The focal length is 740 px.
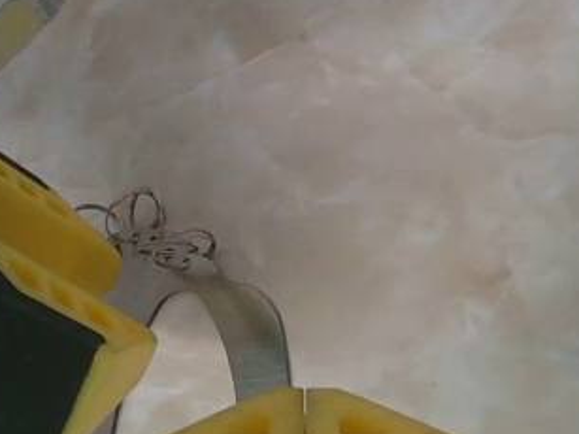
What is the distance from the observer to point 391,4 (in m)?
0.28

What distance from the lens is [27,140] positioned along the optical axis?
0.36 m

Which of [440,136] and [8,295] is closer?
[8,295]

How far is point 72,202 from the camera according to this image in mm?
323

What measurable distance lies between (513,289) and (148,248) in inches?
5.56

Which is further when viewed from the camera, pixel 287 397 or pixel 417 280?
pixel 417 280

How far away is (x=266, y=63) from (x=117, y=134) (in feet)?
0.25

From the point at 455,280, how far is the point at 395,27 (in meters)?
0.10

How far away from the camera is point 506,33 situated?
250mm

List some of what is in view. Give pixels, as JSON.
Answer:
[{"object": "keyring", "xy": [248, 340]}]

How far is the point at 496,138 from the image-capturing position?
237mm

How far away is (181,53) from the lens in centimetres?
32.6

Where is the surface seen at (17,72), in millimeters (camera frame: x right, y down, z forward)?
(-141, -75, 382)

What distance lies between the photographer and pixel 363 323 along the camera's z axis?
0.773 ft

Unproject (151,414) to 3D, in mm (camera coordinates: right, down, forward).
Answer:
(-47, 67, 261)

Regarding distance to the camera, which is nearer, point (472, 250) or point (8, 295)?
point (8, 295)

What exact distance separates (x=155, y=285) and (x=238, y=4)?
128mm

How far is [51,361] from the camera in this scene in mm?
174
